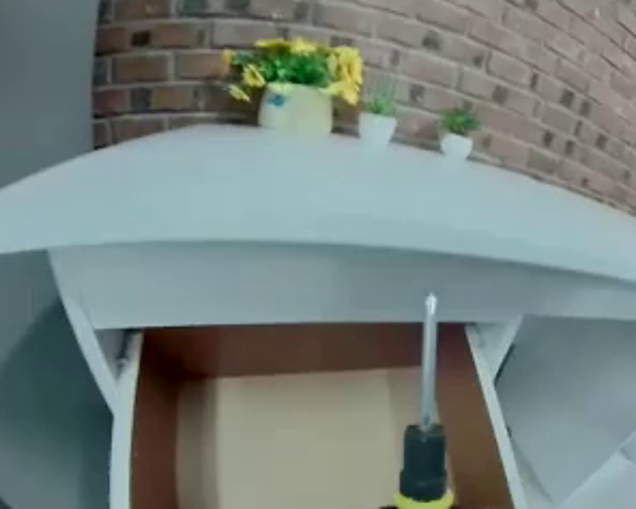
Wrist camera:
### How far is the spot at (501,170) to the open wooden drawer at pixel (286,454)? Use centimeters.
70.9 centimeters.

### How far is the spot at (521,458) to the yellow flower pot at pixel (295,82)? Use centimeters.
107.6 centimeters.

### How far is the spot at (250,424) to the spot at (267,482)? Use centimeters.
5.8 centimeters.

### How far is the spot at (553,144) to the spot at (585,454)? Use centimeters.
80.2 centimeters.

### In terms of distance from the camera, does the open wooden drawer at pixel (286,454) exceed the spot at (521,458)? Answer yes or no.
No.

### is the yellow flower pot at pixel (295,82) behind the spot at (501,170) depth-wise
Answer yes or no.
No.

